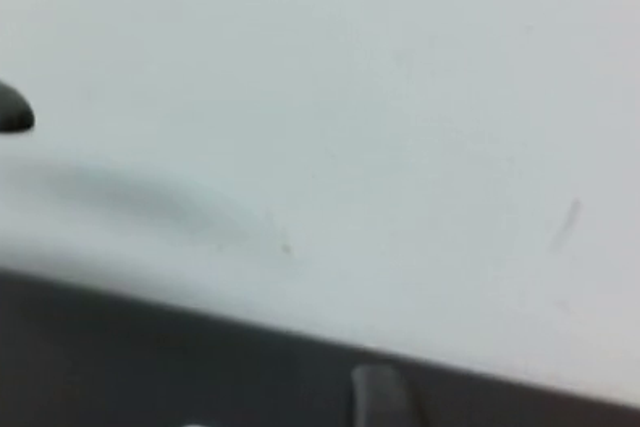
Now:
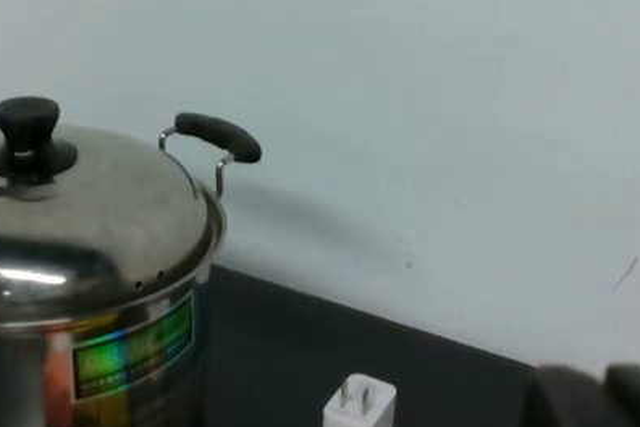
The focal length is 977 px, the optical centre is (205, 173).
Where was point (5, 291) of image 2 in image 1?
out of view
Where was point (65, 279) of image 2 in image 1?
out of view
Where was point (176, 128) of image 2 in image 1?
out of view
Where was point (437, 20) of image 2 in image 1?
out of view
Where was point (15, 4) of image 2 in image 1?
out of view
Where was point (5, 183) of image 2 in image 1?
out of view
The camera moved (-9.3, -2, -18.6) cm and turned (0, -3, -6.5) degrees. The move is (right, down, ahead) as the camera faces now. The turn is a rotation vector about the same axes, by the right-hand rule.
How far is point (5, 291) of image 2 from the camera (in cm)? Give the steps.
Match in image 1: out of view, so can't triangulate
Depth by eye ≈ 49.2 cm
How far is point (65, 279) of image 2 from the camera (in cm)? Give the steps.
Match in image 1: out of view, so can't triangulate
Depth by eye ≈ 49.7 cm
